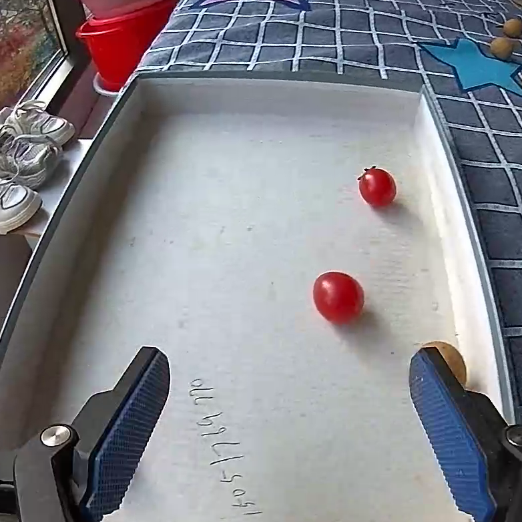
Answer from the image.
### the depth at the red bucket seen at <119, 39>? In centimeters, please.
The red bucket seen at <119, 39> sits about 100.0 cm away.

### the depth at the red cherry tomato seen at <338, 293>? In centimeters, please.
The red cherry tomato seen at <338, 293> sits about 18.0 cm away.

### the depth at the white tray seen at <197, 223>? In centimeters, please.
The white tray seen at <197, 223> sits about 22.5 cm away.

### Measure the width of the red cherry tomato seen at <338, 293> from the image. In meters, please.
Something like 0.023 m.

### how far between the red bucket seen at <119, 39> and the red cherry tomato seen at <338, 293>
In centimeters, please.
It's about 113.9 cm.

